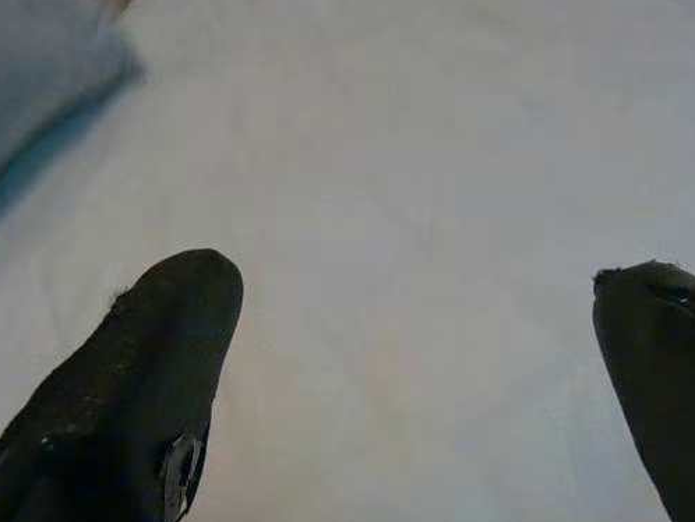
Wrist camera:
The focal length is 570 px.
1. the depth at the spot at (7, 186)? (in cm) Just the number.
43.6
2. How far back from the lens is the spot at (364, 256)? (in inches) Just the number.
14.3
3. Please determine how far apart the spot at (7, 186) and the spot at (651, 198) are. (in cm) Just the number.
46.7
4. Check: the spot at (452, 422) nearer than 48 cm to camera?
Yes
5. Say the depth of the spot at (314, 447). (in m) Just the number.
0.281
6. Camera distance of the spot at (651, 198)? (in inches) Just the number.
15.4
